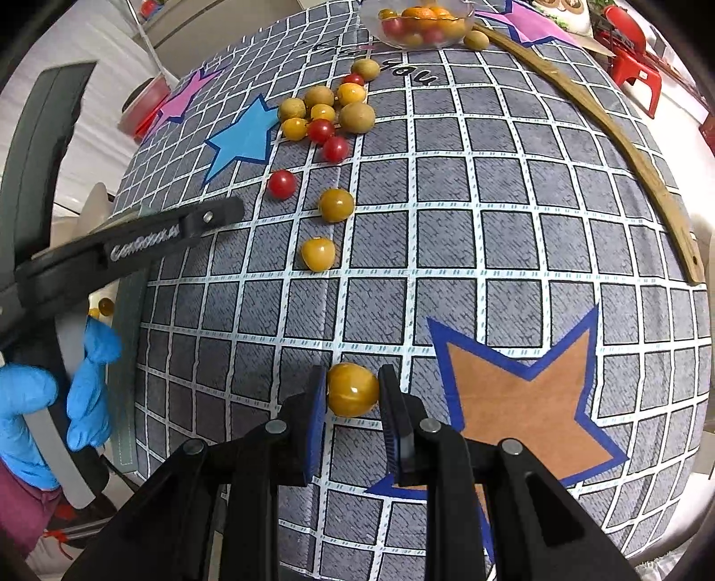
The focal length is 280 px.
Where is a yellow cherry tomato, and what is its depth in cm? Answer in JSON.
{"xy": [351, 389], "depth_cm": 11.2}
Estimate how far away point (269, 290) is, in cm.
18.0
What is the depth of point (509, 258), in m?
0.137
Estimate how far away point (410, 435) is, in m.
0.071
